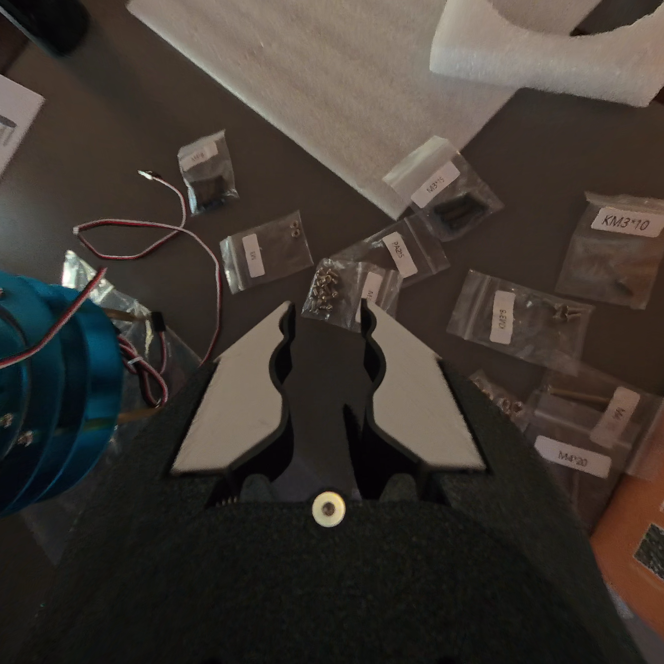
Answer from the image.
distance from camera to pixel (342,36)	7.6 in
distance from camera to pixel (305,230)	7.3 in
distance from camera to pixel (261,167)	7.8 in
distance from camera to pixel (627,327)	5.5 in
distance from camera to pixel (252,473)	2.6 in
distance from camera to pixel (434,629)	1.5 in
